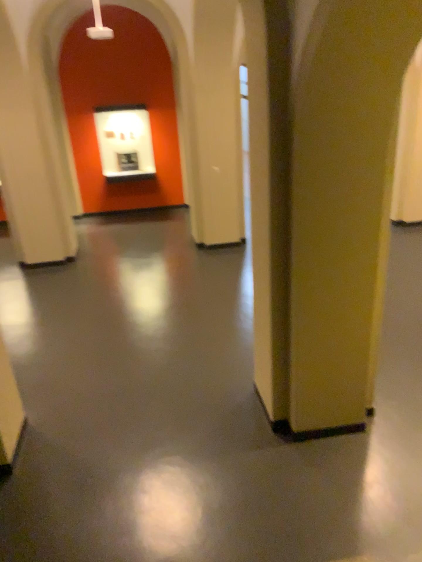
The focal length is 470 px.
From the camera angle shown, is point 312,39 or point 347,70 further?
point 347,70

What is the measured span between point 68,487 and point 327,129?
281cm

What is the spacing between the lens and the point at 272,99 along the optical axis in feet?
8.71

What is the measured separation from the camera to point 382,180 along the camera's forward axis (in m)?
3.00

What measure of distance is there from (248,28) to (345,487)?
9.44ft

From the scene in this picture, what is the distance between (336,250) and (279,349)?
33.1 inches

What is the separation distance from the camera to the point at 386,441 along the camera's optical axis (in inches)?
133

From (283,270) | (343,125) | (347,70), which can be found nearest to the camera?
(347,70)

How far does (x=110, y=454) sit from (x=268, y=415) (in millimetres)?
1207

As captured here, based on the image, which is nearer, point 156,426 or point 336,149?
point 336,149

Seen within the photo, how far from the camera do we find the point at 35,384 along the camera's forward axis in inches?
167

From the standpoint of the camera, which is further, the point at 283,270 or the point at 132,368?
the point at 132,368

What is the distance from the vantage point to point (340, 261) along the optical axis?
3.01 meters

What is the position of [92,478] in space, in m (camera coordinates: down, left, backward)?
(1.39, 0.80, -3.21)

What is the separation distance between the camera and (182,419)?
370cm

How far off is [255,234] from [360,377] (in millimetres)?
1304

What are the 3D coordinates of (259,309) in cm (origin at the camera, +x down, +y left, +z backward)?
(24, -35, -331)

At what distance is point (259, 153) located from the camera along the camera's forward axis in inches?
114

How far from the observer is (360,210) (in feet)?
9.71

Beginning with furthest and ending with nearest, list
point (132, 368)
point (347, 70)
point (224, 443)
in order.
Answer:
point (132, 368), point (224, 443), point (347, 70)

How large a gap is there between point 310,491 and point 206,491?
66 centimetres

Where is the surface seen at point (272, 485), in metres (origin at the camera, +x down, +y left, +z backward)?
(1.38, -0.41, -3.07)

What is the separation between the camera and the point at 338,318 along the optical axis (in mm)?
3170
